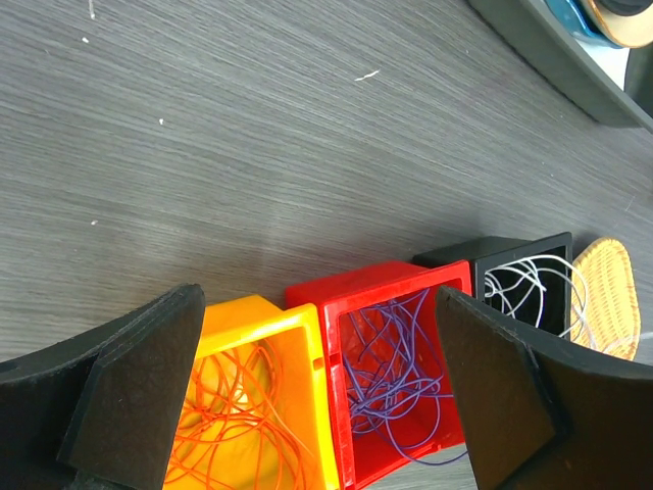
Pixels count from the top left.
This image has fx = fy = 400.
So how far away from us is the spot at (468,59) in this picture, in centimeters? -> about 35.9 cm
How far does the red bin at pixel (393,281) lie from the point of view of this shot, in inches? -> about 9.9 in
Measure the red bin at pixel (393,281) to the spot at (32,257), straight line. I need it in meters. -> about 0.209 m
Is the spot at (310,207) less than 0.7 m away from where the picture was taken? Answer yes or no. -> yes
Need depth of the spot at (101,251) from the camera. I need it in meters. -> about 0.236 m
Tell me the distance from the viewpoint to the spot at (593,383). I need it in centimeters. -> about 6.4 cm
